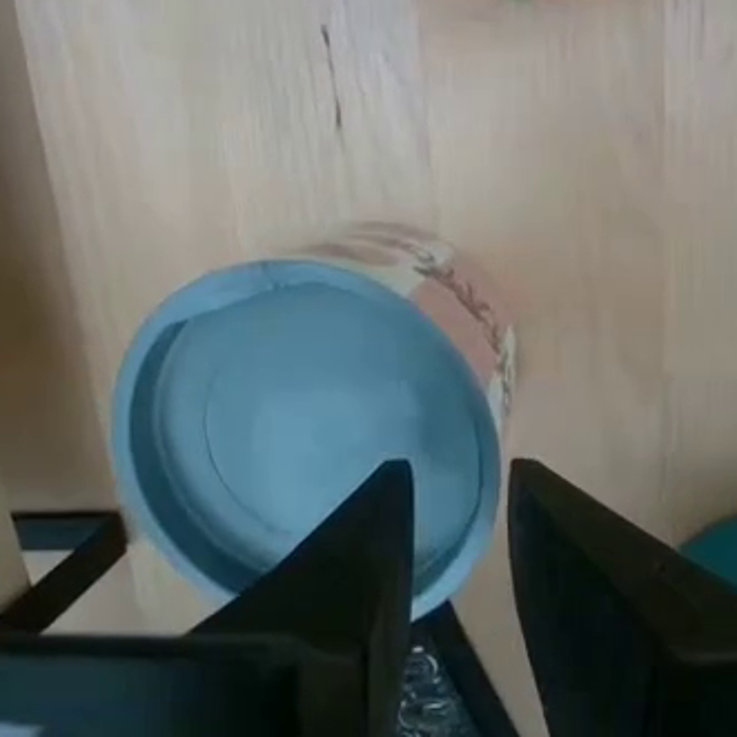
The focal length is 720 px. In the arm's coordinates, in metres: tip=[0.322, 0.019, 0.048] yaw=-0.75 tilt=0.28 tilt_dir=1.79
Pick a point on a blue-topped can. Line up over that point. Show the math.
Blue-topped can: at (301, 417)
Where the gripper would land: (459, 479)
Error right in the picture ≈ -0.027 m
Error up in the picture ≈ 0.008 m
Picture right, in the arm's axes = (cos(yaw), sin(yaw)) = (cos(-0.75), sin(-0.75)) = (0.732, -0.682)
Picture up, in the arm's axes = (-sin(yaw), cos(yaw)) = (0.682, 0.732)
Move = error right × picture right + error up × picture up = -0.027 × (0.732, -0.682) + 0.008 × (0.682, 0.732) = (-0.014, 0.024) m
Target = tip + move = (0.322, 0.019) + (-0.014, 0.024) = (0.308, 0.043) m
Length of the move = √((-0.014)² + 0.024²) = 0.028 m
Lined up already (within 0.02 m)? 0.028 ≥ 0.02, so no
